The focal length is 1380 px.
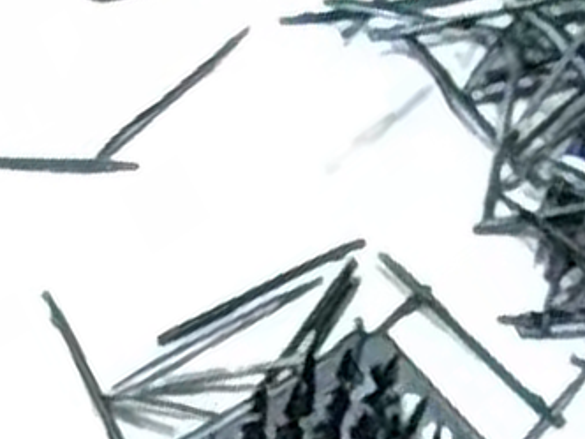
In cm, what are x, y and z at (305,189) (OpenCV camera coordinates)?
(0.5, -1.2, 54.4)

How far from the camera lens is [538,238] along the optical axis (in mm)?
537

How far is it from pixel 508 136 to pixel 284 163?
0.302 ft

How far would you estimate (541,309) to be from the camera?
20.47 inches

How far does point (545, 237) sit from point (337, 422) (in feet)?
0.59

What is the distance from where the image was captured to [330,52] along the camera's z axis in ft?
1.93

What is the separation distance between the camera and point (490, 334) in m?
0.51

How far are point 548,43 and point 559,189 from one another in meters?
0.07

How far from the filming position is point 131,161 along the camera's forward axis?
54.5 cm

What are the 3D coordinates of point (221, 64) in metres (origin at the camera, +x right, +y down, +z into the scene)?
(-0.030, -0.065, 0.578)

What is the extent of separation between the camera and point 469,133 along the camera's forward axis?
56.6cm

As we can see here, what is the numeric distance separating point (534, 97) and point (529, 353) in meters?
0.12

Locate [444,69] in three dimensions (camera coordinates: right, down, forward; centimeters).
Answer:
(6.3, -6.2, 58.0)

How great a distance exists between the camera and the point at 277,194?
540 mm

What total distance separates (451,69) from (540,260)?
3.78 inches

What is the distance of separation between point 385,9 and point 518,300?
151mm

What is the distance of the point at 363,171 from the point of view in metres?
0.55

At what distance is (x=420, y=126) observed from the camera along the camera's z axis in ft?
1.85
